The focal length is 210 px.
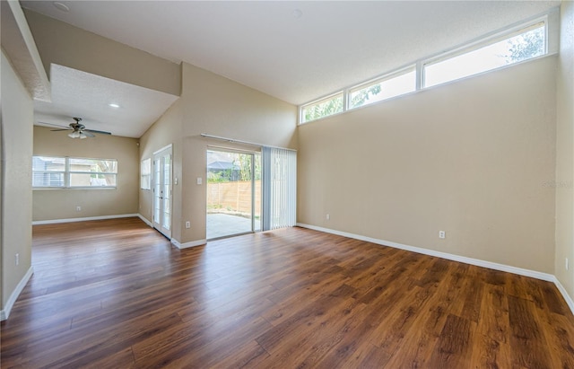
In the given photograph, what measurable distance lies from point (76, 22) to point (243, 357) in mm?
4619

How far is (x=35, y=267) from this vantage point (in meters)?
3.02

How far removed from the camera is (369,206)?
4.47 meters

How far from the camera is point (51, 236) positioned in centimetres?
462

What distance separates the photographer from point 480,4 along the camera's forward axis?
263 cm

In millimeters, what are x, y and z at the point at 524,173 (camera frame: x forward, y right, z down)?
(2891, 3265, -148)

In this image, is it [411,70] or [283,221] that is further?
[283,221]

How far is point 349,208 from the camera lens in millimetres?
4836

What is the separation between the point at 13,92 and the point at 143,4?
171 centimetres

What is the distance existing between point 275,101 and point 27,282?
17.4 ft

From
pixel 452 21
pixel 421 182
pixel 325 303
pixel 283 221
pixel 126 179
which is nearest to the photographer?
pixel 325 303

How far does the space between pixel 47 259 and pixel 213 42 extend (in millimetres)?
4309

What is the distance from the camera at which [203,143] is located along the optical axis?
13.8 feet

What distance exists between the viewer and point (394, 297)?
231 centimetres

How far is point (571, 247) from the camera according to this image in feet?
7.12

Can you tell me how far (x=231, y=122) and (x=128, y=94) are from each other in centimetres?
189

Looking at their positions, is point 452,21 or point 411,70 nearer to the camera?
point 452,21

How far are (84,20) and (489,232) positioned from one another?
6532 millimetres

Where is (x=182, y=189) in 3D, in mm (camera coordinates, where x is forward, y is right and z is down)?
(3979, -1979, 102)

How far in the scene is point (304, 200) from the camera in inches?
231

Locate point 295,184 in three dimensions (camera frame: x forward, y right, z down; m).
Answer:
(5.96, 0.24, 0.00)

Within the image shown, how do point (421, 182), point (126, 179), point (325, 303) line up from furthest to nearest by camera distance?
point (126, 179)
point (421, 182)
point (325, 303)

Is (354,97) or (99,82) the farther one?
(354,97)
